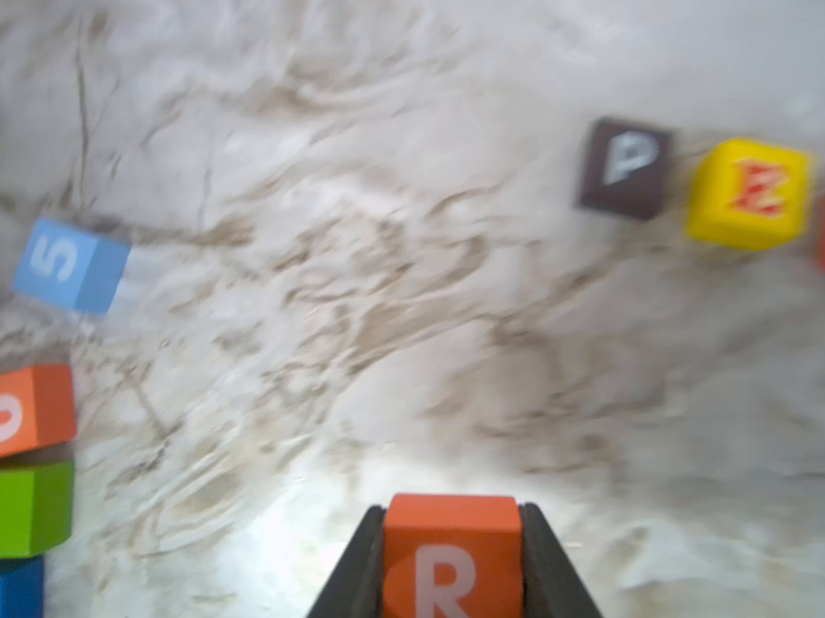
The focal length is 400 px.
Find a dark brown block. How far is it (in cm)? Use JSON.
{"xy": [630, 149], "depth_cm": 14.7}
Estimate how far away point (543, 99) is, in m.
0.17
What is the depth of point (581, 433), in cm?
15.1
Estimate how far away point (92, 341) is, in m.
0.17
